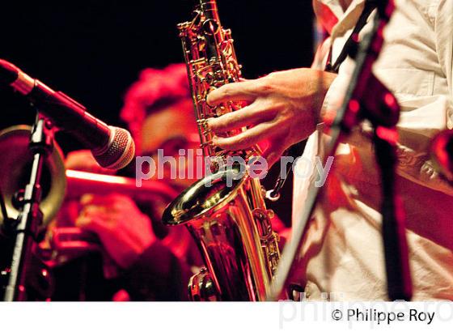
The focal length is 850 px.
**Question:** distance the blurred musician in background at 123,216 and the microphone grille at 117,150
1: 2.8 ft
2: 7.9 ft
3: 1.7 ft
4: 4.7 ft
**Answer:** 1

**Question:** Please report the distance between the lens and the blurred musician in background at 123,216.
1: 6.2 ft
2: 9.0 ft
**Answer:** 1

